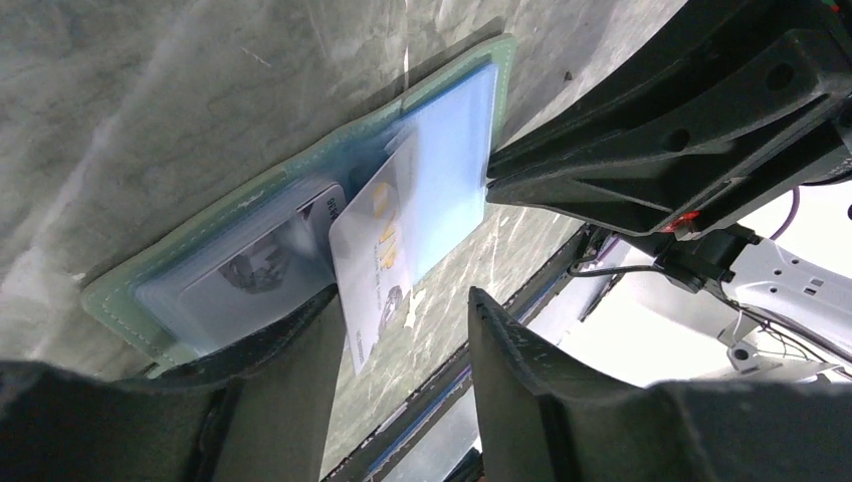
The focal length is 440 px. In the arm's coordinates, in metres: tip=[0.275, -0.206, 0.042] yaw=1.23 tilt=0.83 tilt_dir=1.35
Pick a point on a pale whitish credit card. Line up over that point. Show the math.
Pale whitish credit card: pixel (365, 236)
Where the gripper would land: (370, 266)
Gap right in the image: about 0.000 m
Gap up in the image: about 0.015 m
Image right, in the arm's axes = (cos(yaw), sin(yaw)) = (cos(1.23), sin(1.23)) = (0.334, 0.942)
Image up, in the arm's axes = (-sin(yaw), cos(yaw)) = (-0.942, 0.334)
Move = gap right * image right + gap up * image up = 0.000 * (0.334, 0.942) + 0.015 * (-0.942, 0.334) = (-0.014, 0.005) m
New position = tip + move = (0.275, -0.206) + (-0.014, 0.005) = (0.261, -0.201) m
Distance to move = sqrt((-0.014)^2 + 0.005^2) = 0.015 m
Already lined up (within 0.02 m)? 0.015 < 0.02, so yes
